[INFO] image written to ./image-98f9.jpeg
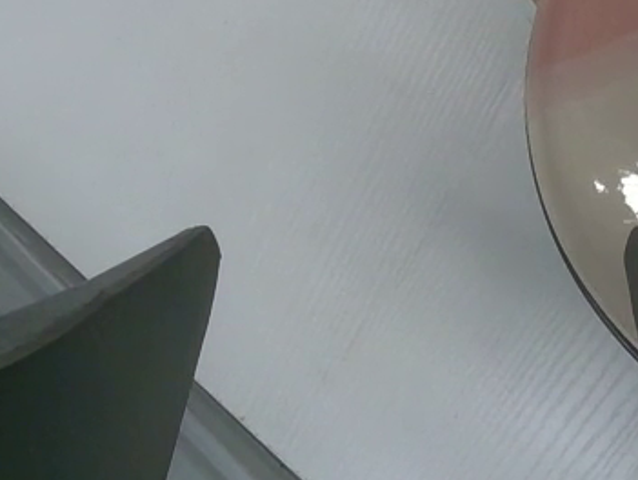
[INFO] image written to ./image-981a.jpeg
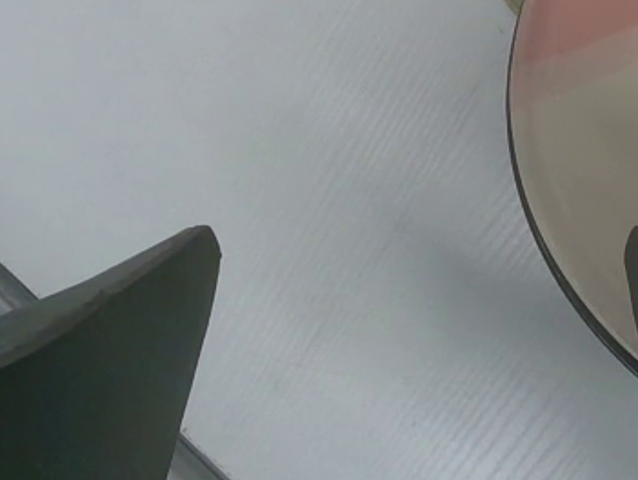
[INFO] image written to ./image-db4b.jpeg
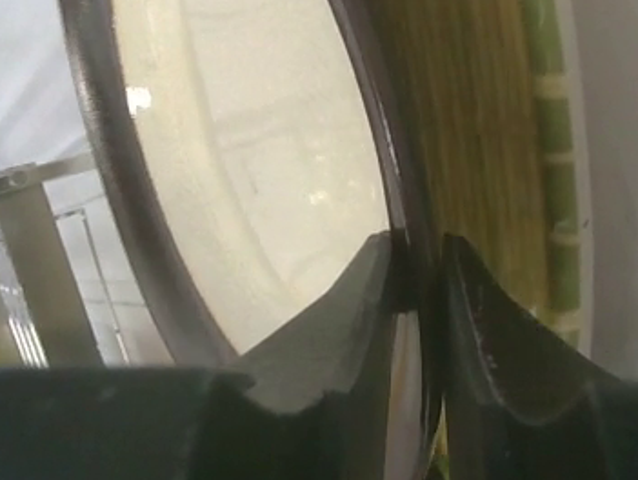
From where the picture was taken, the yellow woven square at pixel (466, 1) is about 12.8 cm away.
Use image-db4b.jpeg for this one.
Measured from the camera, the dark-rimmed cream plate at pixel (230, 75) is 21.3 cm away.
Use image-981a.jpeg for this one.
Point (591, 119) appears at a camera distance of 20.5 cm.
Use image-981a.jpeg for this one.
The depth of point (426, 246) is 29.0 cm.
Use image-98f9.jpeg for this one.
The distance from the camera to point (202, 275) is 15.1 cm.
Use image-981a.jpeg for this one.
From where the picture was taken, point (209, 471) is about 33.0 cm away.
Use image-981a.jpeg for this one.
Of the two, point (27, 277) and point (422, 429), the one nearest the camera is point (422, 429).
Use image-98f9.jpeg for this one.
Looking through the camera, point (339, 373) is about 32.5 cm away.
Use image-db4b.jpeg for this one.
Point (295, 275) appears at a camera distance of 22.1 cm.
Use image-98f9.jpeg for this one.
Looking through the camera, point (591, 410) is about 26.9 cm away.
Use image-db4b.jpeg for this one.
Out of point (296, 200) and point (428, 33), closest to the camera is point (428, 33).
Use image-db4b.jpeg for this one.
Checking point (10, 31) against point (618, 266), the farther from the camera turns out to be point (10, 31).
